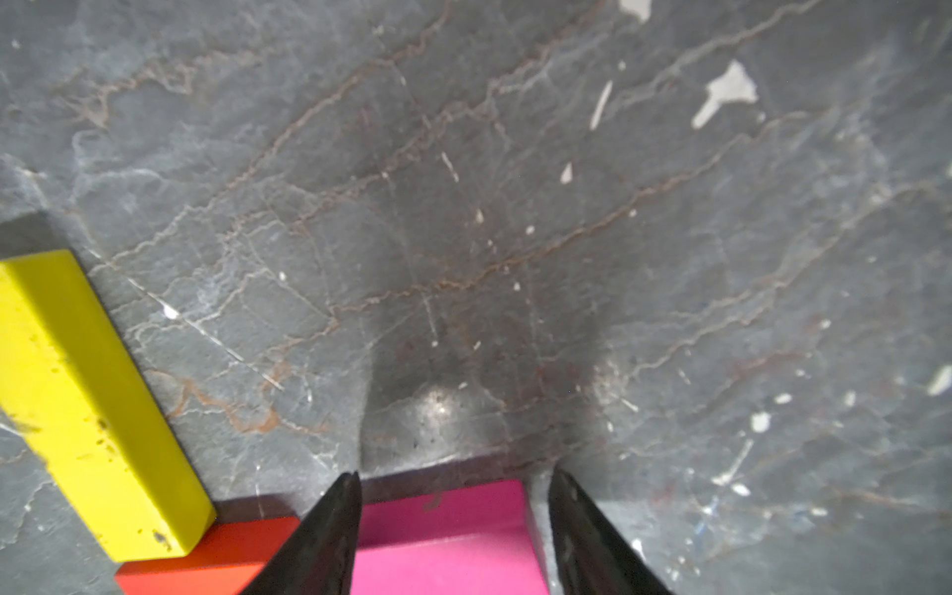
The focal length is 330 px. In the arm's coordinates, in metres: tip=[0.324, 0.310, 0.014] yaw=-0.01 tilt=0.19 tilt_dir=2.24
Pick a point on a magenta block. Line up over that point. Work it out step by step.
Magenta block: at (443, 535)
Going straight down, the gripper lands at: (463, 488)
Gap right in the picture ~ -0.004 m
Gap up in the picture ~ -0.005 m
Picture right, in the arm's axes = (cos(yaw), sin(yaw)) = (cos(-0.01), sin(-0.01)) = (1.000, -0.010)
Picture up, in the arm's axes = (-sin(yaw), cos(yaw)) = (0.010, 1.000)
Move = gap right * picture right + gap up * picture up = -0.004 * (1.000, -0.010) + (-0.005) * (0.010, 1.000) = (-0.004, -0.005) m
New position = tip + move = (0.324, 0.310) + (-0.004, -0.005) = (0.320, 0.305) m
Distance to move = sqrt((-0.004)**2 + (-0.005)**2) = 0.006 m
Lined up before the move (within 0.02 m)? 0.006 < 0.02, so yes
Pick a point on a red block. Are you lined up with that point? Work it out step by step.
Red block: at (206, 559)
Going straight down, the gripper lands at: (463, 488)
Gap right in the picture ~ -0.080 m
Gap up in the picture ~ -0.027 m
Picture right, in the arm's axes = (cos(yaw), sin(yaw)) = (cos(-0.01), sin(-0.01)) = (1.000, -0.010)
Picture up, in the arm's axes = (-sin(yaw), cos(yaw)) = (0.010, 1.000)
Move = gap right * picture right + gap up * picture up = -0.080 * (1.000, -0.010) + (-0.027) * (0.010, 1.000) = (-0.080, -0.026) m
New position = tip + move = (0.324, 0.310) + (-0.080, -0.026) = (0.244, 0.284) m
Distance to move = sqrt((-0.080)**2 + (-0.026)**2) = 0.084 m
Lined up (within 0.02 m)? 0.084 >= 0.02, so no
